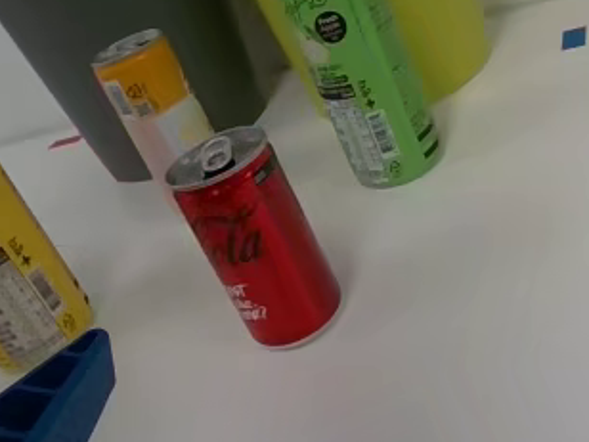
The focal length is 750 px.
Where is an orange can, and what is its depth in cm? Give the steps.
Position in the image: (148, 88)
Opposite edges: (123, 120), (188, 84)
Span in pixels = √((188 - 123)² + (120 - 84)²) = 74 px
Real span ≈ 5.0 cm
Distance = focal length · real span / span in pixels = 750 · 5.0 / 74 = 50.7 cm
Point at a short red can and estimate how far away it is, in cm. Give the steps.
Position in the image: (238, 198)
Opposite edges: (207, 139), (307, 340)
Span in pixels = √((307 - 207)² + (340 - 139)²) = 225 px
Real span ≈ 11.2 cm
Distance = focal length · real span / span in pixels = 750 · 11.2 / 225 = 37.3 cm
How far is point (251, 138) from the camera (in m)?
0.365
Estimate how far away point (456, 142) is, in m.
0.515
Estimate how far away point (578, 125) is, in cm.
47.9
